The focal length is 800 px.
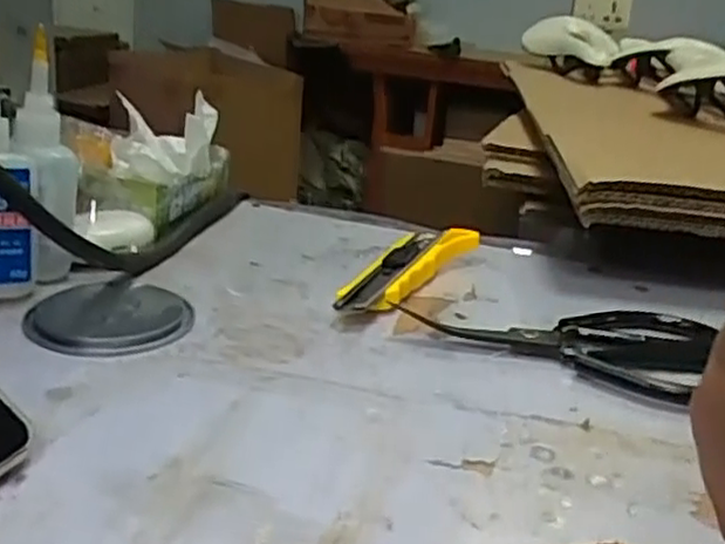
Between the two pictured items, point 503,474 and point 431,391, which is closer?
point 503,474

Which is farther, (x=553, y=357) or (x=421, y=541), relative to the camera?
(x=553, y=357)

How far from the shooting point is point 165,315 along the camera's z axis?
42.5 centimetres

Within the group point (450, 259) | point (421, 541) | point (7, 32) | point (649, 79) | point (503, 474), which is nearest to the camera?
point (421, 541)

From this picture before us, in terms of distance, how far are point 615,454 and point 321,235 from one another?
311 millimetres

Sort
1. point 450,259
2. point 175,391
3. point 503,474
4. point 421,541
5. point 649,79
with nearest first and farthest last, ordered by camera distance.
point 421,541, point 503,474, point 175,391, point 450,259, point 649,79

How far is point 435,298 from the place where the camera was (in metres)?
0.492

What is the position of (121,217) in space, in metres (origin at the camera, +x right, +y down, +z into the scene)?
(-0.151, -0.034, 0.511)

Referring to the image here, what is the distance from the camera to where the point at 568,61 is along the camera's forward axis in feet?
3.480

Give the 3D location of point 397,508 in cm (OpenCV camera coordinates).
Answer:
(1.3, 8.7, 29.4)

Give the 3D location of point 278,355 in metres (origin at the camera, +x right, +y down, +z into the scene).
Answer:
(-0.042, 0.042, 0.405)

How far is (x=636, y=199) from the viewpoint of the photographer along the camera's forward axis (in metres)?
0.488

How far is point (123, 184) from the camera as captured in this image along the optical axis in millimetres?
520

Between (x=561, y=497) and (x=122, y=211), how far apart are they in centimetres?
33.4

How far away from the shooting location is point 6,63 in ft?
1.548

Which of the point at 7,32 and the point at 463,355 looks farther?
the point at 7,32

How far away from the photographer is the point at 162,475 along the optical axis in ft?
0.990

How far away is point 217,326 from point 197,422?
3.80 inches

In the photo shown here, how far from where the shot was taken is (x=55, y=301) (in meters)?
0.435

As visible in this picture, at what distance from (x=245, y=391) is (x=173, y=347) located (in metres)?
0.054

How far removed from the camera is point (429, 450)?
0.329 metres

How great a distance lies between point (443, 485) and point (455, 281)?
9.16 inches

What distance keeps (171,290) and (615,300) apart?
0.276 m
